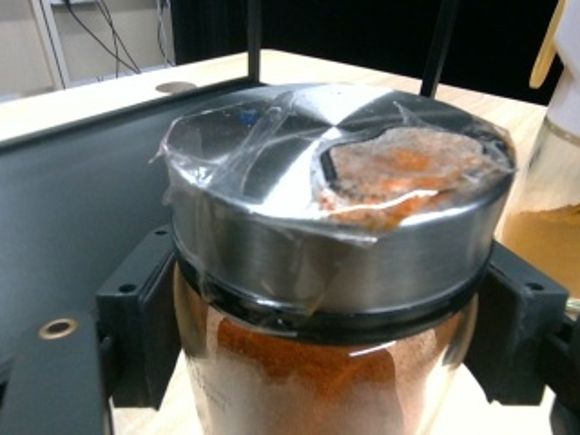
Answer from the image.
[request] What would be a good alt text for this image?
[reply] Close-up of a metal-lidded jar of reddish-orange powder held between black gripper jaws.
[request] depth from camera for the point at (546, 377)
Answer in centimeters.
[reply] 7.2 cm
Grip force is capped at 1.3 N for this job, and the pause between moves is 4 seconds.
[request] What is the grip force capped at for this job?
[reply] The grip force is capped at 1.3 N.
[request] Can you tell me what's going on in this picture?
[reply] A black gripper is holding a clear jar of reddish-orange powder whose shiny metal lid is covered with clear plastic film, with another container of brownish powder at the right edge.
